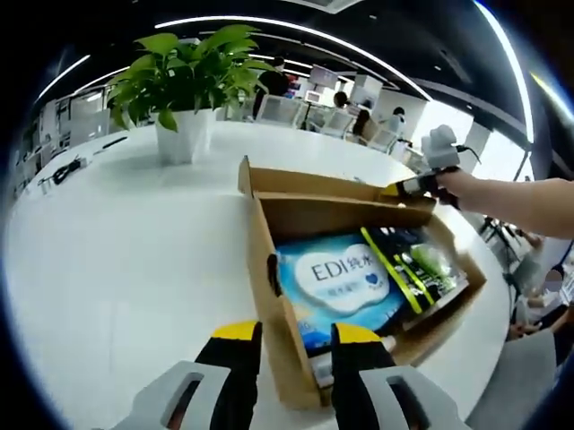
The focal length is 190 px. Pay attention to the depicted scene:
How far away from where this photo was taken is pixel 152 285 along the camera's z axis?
0.512 feet

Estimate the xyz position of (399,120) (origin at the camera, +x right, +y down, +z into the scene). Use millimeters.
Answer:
(1797, -1939, 2508)

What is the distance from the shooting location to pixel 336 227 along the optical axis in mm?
213

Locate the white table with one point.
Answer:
(126,269)

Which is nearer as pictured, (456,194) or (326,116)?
(456,194)

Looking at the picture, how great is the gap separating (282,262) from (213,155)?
0.39 m

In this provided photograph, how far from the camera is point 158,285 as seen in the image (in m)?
0.16

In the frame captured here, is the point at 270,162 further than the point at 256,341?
Yes

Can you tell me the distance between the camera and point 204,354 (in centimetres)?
6.3

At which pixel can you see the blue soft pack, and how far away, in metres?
(336, 282), 0.171 metres

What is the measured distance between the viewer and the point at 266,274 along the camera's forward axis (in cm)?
11.7

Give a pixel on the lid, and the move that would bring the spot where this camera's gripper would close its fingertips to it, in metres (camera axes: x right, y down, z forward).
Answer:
(314,184), offset (0.035, -0.137, 0.212)

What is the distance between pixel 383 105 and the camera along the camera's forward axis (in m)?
4.70

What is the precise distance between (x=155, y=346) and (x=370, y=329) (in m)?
0.20

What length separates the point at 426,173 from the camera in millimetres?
257

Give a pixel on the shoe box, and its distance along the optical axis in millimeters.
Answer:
(359,296), 163 millimeters

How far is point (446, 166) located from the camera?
0.22m

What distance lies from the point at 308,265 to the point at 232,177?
265 mm

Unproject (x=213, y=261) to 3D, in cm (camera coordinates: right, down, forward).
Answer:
(-9.7, 3.5, 20.5)

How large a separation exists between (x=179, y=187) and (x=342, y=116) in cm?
250.4
